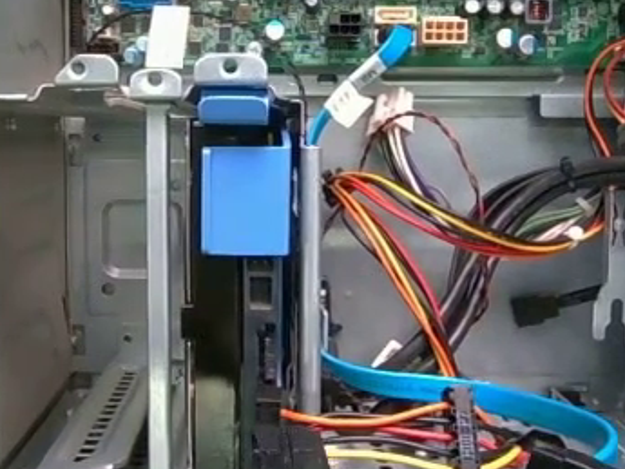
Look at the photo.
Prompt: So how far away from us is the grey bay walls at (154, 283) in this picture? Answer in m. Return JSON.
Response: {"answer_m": 0.175}

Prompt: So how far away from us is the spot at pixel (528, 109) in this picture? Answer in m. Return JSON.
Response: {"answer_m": 0.325}

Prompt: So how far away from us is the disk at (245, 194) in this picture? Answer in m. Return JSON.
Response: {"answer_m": 0.171}

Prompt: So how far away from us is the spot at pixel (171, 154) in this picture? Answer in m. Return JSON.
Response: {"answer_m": 0.175}

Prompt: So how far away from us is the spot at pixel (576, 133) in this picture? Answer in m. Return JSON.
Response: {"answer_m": 0.329}

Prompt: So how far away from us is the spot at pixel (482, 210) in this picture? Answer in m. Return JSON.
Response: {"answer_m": 0.288}

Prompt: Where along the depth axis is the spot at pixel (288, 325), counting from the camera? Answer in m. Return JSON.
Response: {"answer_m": 0.187}

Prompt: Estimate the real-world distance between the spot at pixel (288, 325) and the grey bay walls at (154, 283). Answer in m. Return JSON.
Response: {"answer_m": 0.036}

